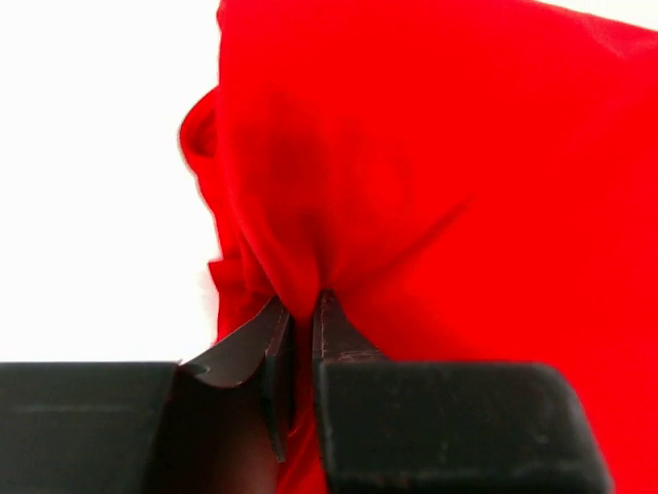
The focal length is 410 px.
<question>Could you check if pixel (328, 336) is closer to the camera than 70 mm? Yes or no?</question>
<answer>No.</answer>
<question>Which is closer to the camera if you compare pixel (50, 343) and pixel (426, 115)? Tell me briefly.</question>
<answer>pixel (426, 115)</answer>
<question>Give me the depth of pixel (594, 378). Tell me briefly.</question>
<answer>Looks like 150 mm.</answer>
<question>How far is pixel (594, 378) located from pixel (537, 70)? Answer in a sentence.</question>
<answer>I'd say 113 mm.</answer>
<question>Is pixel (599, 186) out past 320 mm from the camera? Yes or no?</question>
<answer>No.</answer>
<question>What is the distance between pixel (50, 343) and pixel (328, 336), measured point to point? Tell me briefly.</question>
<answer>Roughly 137 mm.</answer>
